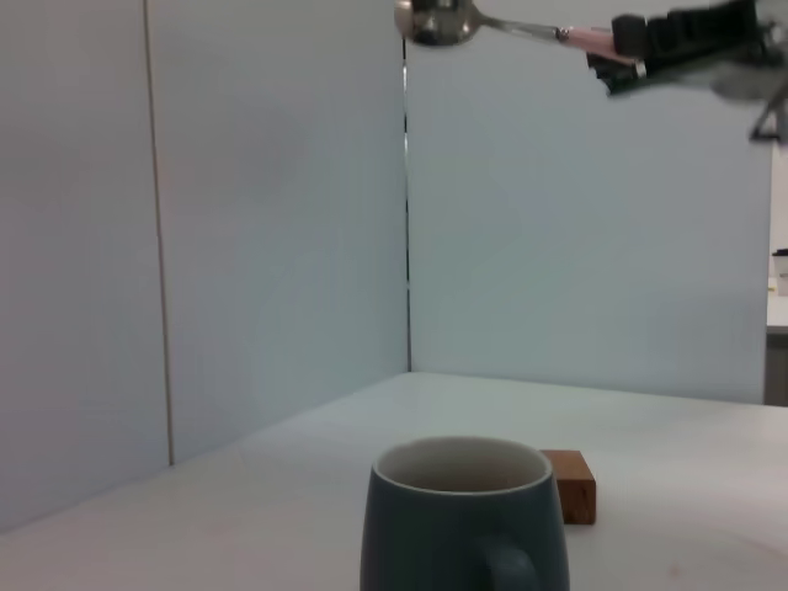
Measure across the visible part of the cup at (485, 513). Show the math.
Real size ~ 8.2 cm
Edges: (366, 513), (560, 513)
Apparent size = 560 - 366 = 194 px
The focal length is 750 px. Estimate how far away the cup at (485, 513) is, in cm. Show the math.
Depth = focal length * real size / apparent size = 750 * 8.2 / 194 = 31.7 cm
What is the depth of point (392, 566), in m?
0.30
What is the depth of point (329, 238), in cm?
79.3
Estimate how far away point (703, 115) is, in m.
0.76
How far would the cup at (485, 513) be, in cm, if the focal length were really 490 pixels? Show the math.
Depth = focal length * real size / apparent size = 490 * 8.2 / 194 = 20.7 cm
